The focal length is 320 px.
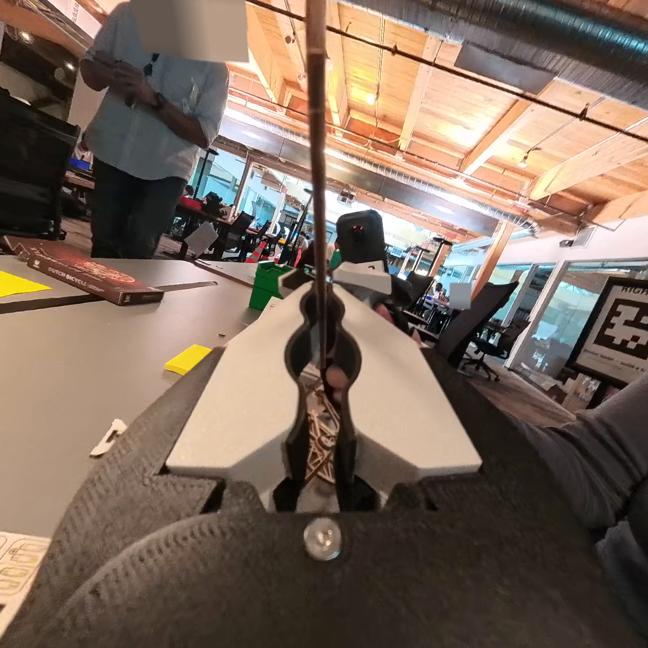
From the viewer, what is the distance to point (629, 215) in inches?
191.92

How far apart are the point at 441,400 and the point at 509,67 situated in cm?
324.9

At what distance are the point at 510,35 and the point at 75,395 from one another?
9.906ft

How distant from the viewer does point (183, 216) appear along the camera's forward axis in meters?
4.964

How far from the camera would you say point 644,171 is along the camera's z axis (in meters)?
4.304

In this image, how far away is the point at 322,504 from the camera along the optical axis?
0.812 ft

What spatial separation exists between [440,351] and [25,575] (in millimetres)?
1509

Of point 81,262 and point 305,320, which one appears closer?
point 305,320

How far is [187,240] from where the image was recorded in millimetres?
4505

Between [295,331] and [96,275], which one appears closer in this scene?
[295,331]

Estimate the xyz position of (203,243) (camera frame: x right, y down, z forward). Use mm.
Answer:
(-1686, -1132, 4536)

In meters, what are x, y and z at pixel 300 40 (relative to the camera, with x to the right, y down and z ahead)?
(-0.311, -3.955, 4.441)

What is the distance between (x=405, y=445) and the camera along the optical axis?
69 mm

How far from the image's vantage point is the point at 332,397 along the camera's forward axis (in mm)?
265

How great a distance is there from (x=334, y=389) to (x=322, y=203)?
0.604 feet

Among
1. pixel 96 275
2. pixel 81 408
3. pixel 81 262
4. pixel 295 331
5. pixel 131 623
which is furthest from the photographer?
pixel 81 262

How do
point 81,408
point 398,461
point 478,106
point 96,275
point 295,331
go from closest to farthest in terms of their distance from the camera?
point 398,461, point 295,331, point 81,408, point 96,275, point 478,106

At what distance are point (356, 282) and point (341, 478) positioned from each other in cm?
15.9

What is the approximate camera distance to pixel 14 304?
0.358 m

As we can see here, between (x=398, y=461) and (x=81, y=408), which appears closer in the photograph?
(x=398, y=461)

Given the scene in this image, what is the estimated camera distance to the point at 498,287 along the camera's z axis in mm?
1423

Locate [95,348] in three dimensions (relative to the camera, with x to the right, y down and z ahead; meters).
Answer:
(-0.233, 0.025, 0.333)

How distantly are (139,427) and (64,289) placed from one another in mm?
494
